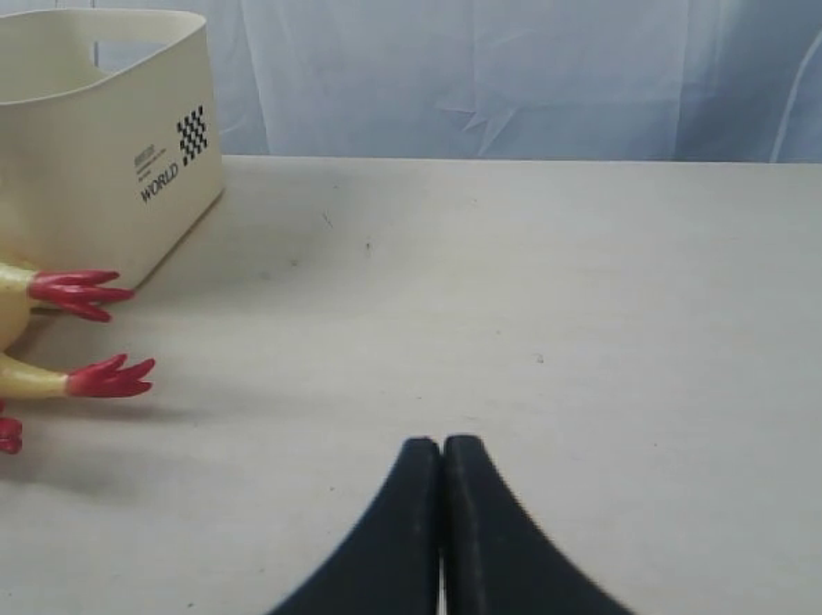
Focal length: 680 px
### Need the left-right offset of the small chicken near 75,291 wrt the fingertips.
Estimate: 180 millimetres to the left.

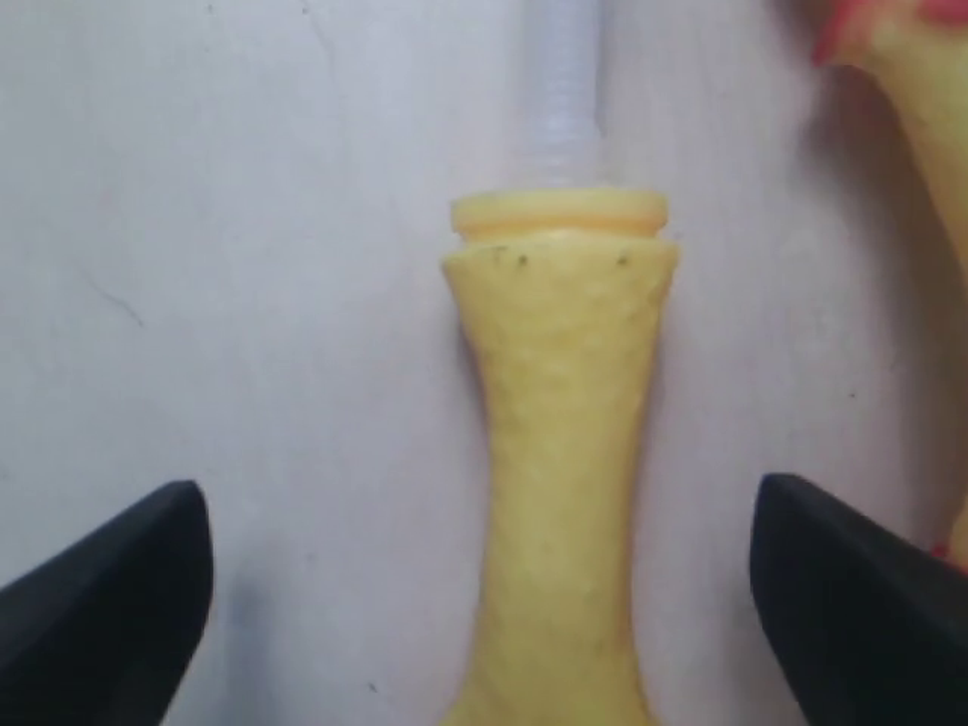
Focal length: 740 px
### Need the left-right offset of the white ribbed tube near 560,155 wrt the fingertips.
Estimate: 15 millimetres to the right.

